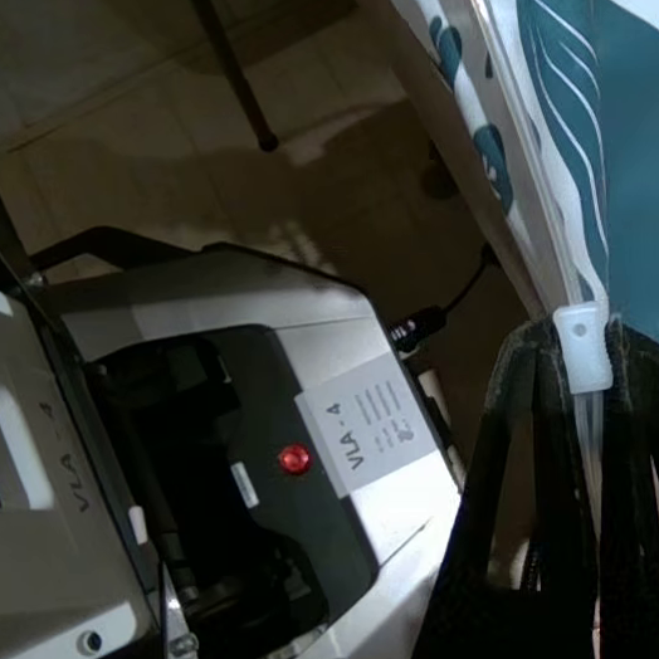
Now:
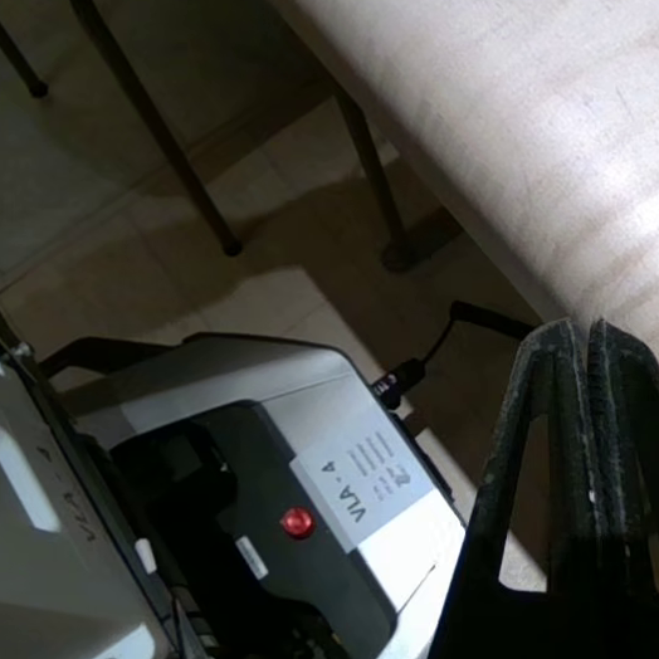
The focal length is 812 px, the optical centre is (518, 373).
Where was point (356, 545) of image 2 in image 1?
[349, 492]
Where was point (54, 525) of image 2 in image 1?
[48, 498]
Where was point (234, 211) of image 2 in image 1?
[274, 105]
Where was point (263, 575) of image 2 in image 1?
[253, 504]
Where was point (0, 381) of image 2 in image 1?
[7, 323]
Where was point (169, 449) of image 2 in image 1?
[175, 356]
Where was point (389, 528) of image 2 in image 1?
[384, 481]
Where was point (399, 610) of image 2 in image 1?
[382, 563]
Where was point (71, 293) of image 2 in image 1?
[95, 160]
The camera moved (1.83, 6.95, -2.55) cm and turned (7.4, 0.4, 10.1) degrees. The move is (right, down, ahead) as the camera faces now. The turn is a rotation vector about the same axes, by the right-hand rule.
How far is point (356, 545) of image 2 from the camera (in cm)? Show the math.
In image 1: (349, 492)
Lens distortion: small
Without the rotation = (349, 492) rotated by (-7.4, -0.4, -10.1) degrees = (372, 631)
Parallax in y = 631 - 545 = 86 px
Pixels from centre = 631 - 373 = 258 px
Depth = (focal length · move down - pixels from centre · move ahead) / parallax = (812 · 6.95 - 258 · (-2.55)) / 86 = (5643.4 - (-657.9)) / 86 = 6301.3 / 86 = 73.3 cm
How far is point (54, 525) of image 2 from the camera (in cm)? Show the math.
In image 1: (48, 498)
Lens distortion: small
Without the rotation = (48, 498) rotated by (-7.4, -0.4, -10.1) degrees = (63, 694)
Parallax in y = 694 - 525 = 169 px
Pixels from centre = 694 - 373 = 321 px
Depth = (focal length · move down - pixels from centre · move ahead) / parallax = (812 · 6.95 - 321 · (-2.55)) / 169 = (5643.4 - (-818.55)) / 169 = 6461.95 / 169 = 38.2 cm
